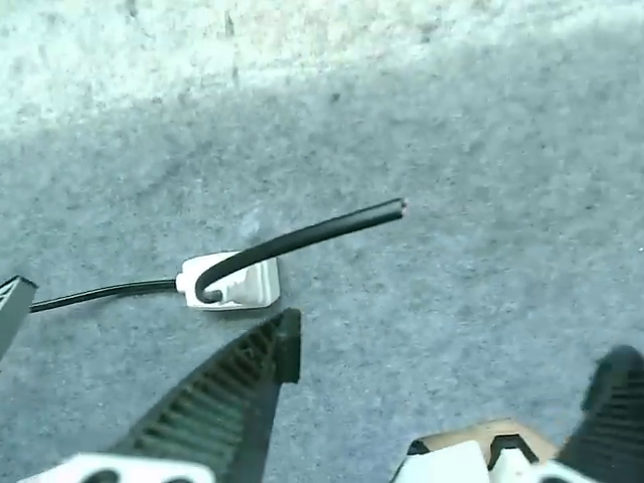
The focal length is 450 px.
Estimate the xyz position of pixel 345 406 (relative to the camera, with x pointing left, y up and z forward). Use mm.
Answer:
(-7, -95, 263)

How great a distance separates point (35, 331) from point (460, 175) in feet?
0.90

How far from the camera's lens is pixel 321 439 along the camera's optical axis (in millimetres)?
269

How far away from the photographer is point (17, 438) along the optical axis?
0.982ft

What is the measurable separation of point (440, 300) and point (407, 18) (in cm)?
14.7

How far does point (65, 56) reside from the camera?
10.03 inches

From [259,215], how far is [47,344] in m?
0.16

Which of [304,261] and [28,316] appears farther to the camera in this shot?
[28,316]

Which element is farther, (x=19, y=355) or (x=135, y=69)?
(x=19, y=355)

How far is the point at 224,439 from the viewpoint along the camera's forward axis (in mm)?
84

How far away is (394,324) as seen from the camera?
252 mm

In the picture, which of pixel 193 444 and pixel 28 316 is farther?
pixel 28 316

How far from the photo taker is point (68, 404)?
290 mm

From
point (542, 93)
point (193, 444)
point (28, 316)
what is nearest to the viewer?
point (193, 444)

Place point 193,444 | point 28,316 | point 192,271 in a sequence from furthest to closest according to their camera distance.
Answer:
point 28,316
point 192,271
point 193,444

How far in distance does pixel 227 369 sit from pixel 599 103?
216 mm

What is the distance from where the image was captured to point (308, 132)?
24.2cm

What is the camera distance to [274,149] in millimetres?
246

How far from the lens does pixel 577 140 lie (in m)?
0.22

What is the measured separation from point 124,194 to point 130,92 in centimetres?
5.7

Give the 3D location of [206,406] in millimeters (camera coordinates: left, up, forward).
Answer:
(25, -33, 91)

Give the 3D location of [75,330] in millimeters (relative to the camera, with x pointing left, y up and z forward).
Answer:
(158, -54, 281)

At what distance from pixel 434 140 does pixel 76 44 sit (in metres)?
0.20
